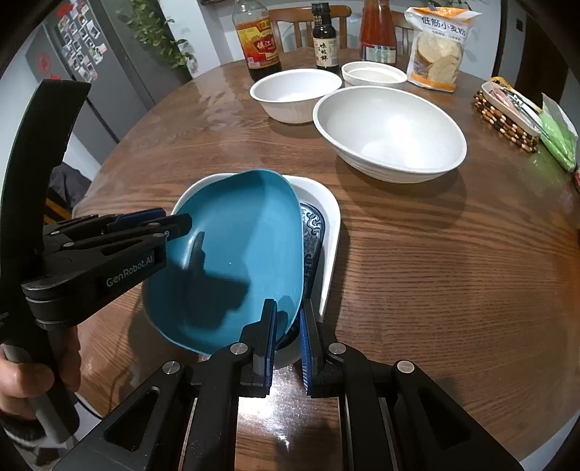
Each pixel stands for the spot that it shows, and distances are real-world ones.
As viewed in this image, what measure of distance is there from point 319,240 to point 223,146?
0.193 meters

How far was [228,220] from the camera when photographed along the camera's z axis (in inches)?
6.85

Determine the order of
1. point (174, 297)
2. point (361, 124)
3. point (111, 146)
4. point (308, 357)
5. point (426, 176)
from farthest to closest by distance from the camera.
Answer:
point (111, 146), point (361, 124), point (174, 297), point (426, 176), point (308, 357)

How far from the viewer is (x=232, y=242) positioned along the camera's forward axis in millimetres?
168

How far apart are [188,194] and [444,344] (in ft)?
0.813

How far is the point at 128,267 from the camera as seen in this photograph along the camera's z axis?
8.1 centimetres

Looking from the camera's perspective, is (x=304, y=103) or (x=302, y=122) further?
(x=302, y=122)

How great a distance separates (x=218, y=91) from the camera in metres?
0.370

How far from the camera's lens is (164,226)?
13.9 centimetres

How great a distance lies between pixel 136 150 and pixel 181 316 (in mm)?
362

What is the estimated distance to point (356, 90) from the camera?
188mm

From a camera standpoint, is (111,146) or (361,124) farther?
(111,146)

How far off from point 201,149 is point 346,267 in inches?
9.74

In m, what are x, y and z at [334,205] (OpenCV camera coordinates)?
(0.034, -0.031, 0.160)

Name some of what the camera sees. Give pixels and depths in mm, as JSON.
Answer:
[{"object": "white dish", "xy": [332, 232], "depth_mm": 155}, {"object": "blue plate", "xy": [232, 253], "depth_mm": 165}, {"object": "bench", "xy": [435, 272], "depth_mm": 152}]

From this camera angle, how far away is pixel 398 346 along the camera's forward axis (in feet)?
0.441

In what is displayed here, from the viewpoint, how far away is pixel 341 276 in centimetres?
16.5

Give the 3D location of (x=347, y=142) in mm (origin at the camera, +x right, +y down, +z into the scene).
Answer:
(60, -105, 201)
